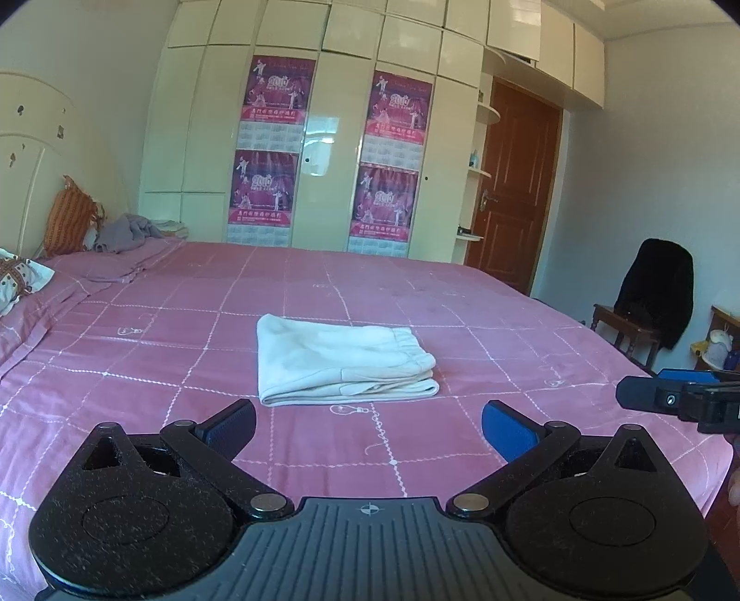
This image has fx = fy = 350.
Is point x=559, y=132 or point x=359, y=54 the nearer one?
=> point x=359, y=54
Point x=606, y=238 from point x=628, y=106, distance? Roughly is fine.
=> around 1.2m
From the camera's point of view, is point x=286, y=81 or point x=436, y=127 farther away?
=> point x=436, y=127
What distance separates point x=559, y=132 from point x=286, y=81? Roughly is fine.
=> around 2.5m
quick q: point x=628, y=106 under 0.8m from the cam?
=> no
Would you say point x=606, y=238 sits under 4m away from the camera?
=> yes
